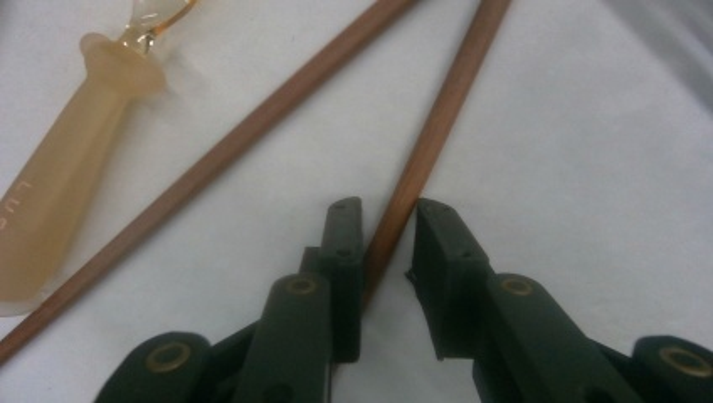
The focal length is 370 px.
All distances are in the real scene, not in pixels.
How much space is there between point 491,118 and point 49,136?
0.402 feet

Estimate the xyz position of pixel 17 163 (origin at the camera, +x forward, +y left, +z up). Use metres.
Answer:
(0.109, 0.101, 0.011)

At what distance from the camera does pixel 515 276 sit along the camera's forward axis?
2.75 inches

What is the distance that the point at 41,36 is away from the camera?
0.107m

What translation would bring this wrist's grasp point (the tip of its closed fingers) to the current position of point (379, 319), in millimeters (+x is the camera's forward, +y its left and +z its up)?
(1, 2, -30)

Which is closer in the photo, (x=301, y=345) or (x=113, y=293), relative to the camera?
(x=301, y=345)

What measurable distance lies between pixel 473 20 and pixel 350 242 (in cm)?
7.8

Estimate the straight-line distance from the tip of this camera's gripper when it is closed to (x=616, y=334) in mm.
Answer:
80

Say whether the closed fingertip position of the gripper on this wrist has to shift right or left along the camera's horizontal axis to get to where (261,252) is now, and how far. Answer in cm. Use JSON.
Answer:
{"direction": "left", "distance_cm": 3.8}

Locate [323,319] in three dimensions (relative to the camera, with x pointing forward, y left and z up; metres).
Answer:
(0.058, 0.005, -0.019)

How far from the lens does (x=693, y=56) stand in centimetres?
10.8

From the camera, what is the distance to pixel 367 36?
0.351ft

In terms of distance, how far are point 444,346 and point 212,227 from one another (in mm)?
75

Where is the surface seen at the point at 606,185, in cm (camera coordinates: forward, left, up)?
(11.0, -7.6, 0.5)

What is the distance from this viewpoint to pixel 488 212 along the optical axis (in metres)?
0.111

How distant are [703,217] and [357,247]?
11.2 centimetres

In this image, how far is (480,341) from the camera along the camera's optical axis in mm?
68

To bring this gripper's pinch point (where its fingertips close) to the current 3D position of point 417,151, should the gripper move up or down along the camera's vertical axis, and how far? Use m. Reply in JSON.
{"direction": "up", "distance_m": 0.021}

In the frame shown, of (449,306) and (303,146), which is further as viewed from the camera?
(303,146)

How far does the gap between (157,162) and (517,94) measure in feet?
0.360

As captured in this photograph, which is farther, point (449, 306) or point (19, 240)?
point (19, 240)

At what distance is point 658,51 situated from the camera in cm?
10.8

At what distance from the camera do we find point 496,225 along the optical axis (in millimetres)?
111

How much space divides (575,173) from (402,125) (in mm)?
55

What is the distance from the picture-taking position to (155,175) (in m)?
0.110
